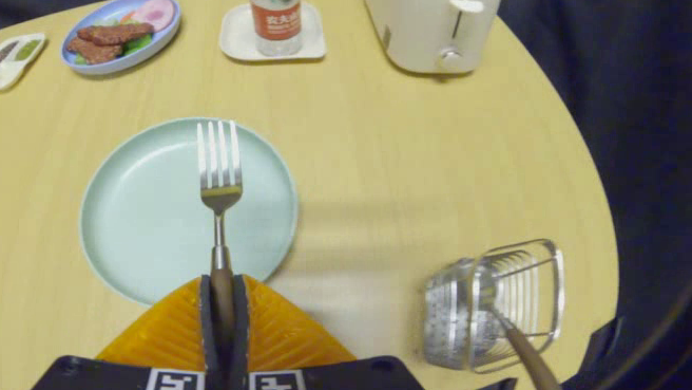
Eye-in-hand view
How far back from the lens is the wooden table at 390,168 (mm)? 342 millimeters
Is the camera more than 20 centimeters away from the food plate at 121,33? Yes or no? yes
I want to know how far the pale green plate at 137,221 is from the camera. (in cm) 27.9 centimeters
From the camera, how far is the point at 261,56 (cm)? 39.2 centimeters
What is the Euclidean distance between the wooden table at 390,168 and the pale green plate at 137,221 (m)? 0.255 meters
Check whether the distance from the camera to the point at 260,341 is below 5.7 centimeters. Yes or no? no
